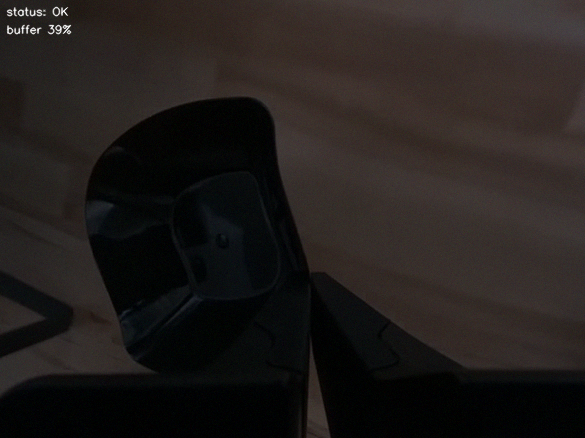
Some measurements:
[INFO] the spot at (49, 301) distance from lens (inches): 10.2
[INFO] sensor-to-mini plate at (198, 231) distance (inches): 5.3
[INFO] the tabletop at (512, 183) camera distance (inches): 7.0
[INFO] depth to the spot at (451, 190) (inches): 7.3
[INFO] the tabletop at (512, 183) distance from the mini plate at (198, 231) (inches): 5.4
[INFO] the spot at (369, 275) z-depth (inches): 7.9
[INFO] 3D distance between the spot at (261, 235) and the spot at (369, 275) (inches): 3.4
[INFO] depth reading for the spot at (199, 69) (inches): 8.6
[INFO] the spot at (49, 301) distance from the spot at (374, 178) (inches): 9.0
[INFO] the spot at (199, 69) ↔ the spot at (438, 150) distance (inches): 5.3
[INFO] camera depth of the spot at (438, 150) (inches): 7.3
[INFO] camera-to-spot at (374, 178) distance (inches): 7.7
